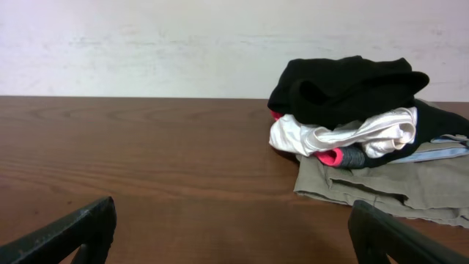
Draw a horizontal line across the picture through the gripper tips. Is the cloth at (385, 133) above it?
Yes.
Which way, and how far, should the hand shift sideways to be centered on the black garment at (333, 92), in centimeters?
13.0 centimeters to the right.
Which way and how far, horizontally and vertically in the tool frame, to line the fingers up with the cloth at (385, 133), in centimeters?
18.6 centimeters to the right; 5.1 centimeters down.
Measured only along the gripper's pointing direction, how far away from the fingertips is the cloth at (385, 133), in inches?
Approx. 7.5 inches.
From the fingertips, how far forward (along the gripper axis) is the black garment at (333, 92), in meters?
Approximately 0.233 meters.
